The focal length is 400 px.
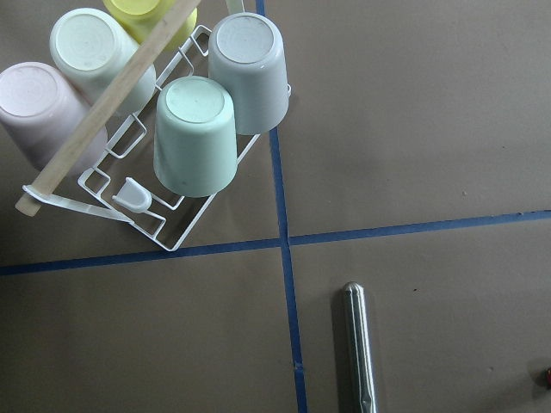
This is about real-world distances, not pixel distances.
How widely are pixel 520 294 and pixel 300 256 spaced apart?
24.2 centimetres

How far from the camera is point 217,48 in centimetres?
29.7

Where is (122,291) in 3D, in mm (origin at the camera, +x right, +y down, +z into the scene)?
(-166, 89, 433)

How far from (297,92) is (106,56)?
0.713ft

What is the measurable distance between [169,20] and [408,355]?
39.0 centimetres

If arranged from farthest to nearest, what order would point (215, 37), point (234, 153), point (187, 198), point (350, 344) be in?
point (187, 198) → point (350, 344) → point (234, 153) → point (215, 37)

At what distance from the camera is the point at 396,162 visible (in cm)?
45.0

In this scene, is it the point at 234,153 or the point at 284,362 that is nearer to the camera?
the point at 234,153

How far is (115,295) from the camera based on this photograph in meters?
0.43

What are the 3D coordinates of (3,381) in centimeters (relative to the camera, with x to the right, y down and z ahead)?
(-29.0, 18.4, 42.2)

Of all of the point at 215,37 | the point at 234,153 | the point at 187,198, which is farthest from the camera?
the point at 187,198

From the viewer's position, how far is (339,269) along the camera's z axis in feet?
1.43

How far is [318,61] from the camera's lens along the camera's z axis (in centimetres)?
46.2

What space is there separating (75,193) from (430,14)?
1.498 ft

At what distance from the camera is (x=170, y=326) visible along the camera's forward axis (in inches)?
16.90

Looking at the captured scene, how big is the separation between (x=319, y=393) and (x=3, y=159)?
1.422 feet

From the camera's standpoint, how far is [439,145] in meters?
0.45

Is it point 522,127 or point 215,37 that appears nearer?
point 215,37

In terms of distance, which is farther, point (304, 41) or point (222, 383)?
point (304, 41)

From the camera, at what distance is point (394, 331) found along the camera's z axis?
0.43 m

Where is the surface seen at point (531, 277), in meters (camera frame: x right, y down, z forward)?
(0.279, 0.075, 0.436)

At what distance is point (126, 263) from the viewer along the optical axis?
43.7cm

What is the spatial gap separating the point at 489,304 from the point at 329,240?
0.19 meters
